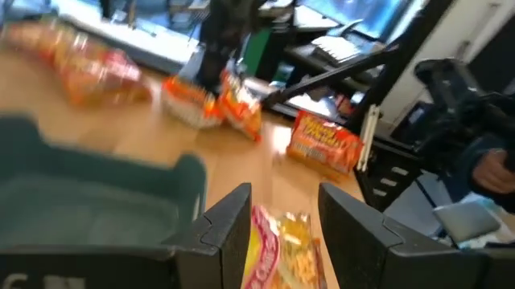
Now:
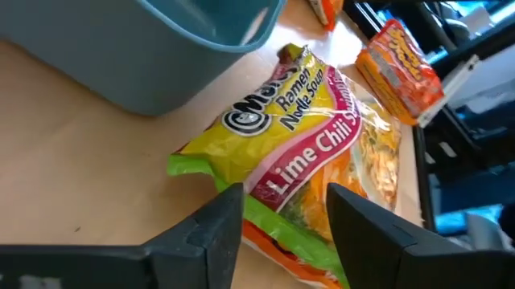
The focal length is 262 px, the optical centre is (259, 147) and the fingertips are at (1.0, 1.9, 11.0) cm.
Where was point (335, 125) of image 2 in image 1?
[264, 257]
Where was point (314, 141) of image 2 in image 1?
[255, 277]
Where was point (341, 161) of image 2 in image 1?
[275, 279]
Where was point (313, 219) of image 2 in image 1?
out of view
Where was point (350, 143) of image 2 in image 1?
[276, 264]
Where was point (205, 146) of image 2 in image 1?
out of view
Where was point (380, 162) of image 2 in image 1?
[298, 264]
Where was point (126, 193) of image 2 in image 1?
out of view
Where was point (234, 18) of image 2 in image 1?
[186, 194]
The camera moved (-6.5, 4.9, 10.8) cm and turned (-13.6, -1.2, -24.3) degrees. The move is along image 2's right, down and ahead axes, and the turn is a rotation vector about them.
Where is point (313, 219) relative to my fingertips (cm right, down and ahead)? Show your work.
Same point in image 1: out of view, so can't triangulate
Depth by eye ≈ 11.6 cm
Right of the camera = (x - centre x) · depth / focal length = (313 - 259) · 11.6 / 262 = 2.4 cm
Down from the camera = (y - centre y) · depth / focal length = (219 - 147) · 11.6 / 262 = 3.2 cm
From the fingertips = (right, down, depth) - fingertips = (2.4, 3.2, 11.6) - (1.0, 1.9, 11.0) = (1.4, 1.3, 0.6) cm
Between the fingers? maybe
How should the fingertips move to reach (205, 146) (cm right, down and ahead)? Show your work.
Same point in image 1: out of view, so can't triangulate
Depth by eye ≈ 11.6 cm
Right of the camera = (x - centre x) · depth / focal length = (205 - 259) · 11.6 / 262 = -2.4 cm
Down from the camera = (y - centre y) · depth / focal length = (146 - 147) · 11.6 / 262 = 0.0 cm
From the fingertips = (right, down, depth) - fingertips = (-2.4, 0.0, 11.6) - (1.0, 1.9, 11.0) = (-3.4, -1.9, 0.6) cm
Between the fingers? maybe
